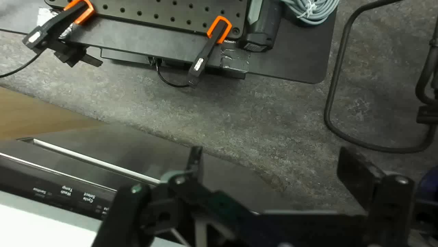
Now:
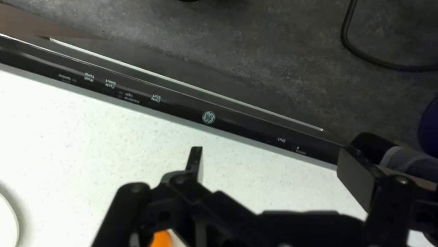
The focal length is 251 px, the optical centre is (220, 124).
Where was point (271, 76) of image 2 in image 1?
[260, 156]
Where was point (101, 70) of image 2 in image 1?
[80, 183]
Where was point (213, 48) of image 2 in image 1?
[203, 128]
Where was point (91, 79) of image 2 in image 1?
[69, 193]
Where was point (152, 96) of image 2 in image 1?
hidden
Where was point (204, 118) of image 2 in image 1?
hidden
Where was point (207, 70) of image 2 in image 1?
hidden
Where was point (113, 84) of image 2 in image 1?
[92, 198]
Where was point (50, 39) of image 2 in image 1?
[34, 140]
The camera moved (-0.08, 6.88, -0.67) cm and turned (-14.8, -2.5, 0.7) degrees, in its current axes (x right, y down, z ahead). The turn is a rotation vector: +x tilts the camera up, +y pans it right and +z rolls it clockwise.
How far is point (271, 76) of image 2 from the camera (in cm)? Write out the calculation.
Match in image 1: (260, 156)
Lens distortion: small
With the camera's turn undone = (260, 156) rotated by (14.8, 2.5, -0.7) degrees = (271, 90)
Shift in y = 90 - 76 = 14 px
Pixels from centre = 90 - 124 = -34 px
Depth = (focal length · move down - pixels from centre · move ahead) / shift = (251 · 6.88 - (-34) · (-0.67)) / 14 = (1726.88 - 22.78) / 14 = 1704.1 / 14 = 121.7 cm
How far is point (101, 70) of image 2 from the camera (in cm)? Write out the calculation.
Match in image 1: (80, 183)
Lens distortion: small
With the camera's turn undone = (80, 183) rotated by (14.8, 2.5, -0.7) degrees = (98, 118)
Shift in y = 118 - 70 = 48 px
Pixels from centre = 118 - 124 = -6 px
Depth = (focal length · move down - pixels from centre · move ahead) / shift = (251 · 6.88 - (-6) · (-0.67)) / 48 = (1726.88 - 4.02) / 48 = 1722.86 / 48 = 35.9 cm
